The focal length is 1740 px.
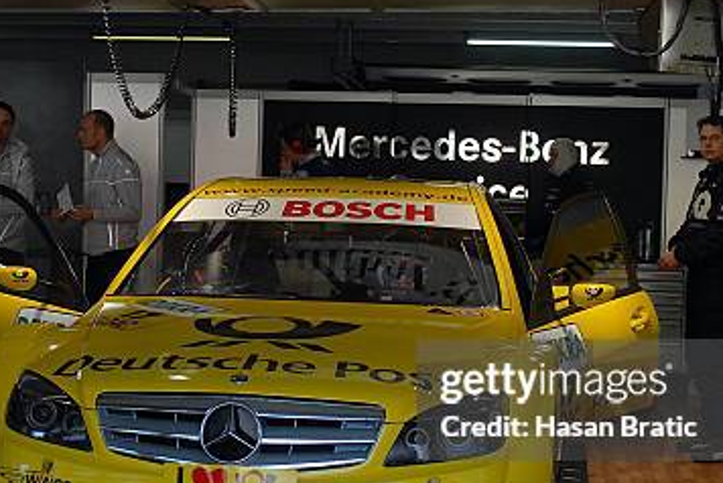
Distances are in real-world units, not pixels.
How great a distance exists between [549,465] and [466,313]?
0.88m

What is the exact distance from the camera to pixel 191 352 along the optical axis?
17.0 feet

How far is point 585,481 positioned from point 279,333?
3.21 m

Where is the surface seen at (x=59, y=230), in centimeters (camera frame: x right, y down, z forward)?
(-207, -8, 1190)

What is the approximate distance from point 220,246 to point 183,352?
3.99ft

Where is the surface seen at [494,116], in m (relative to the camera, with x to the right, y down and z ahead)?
(0.99, -0.93, 12.99)

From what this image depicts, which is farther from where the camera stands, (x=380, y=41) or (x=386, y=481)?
(x=380, y=41)

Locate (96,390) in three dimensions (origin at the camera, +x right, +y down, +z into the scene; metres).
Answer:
(-0.77, 0.43, 5.02)

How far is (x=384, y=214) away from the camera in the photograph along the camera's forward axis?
6465 mm

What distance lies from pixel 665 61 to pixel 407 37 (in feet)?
45.8

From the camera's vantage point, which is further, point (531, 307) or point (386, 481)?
point (531, 307)

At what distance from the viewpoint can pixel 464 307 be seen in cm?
599

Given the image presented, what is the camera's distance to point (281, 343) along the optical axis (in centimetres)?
527

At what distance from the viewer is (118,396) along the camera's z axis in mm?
4994

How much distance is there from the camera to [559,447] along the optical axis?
18.2 ft

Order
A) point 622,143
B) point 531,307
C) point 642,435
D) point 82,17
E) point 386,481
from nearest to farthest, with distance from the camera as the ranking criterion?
point 386,481 → point 531,307 → point 642,435 → point 622,143 → point 82,17

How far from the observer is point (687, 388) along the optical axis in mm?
10812

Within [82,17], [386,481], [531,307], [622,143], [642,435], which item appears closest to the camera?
[386,481]

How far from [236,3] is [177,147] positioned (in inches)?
574

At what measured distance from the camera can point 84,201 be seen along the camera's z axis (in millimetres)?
11030

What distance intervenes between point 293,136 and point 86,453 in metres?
5.84

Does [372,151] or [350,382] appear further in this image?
[372,151]

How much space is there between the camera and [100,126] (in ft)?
34.1
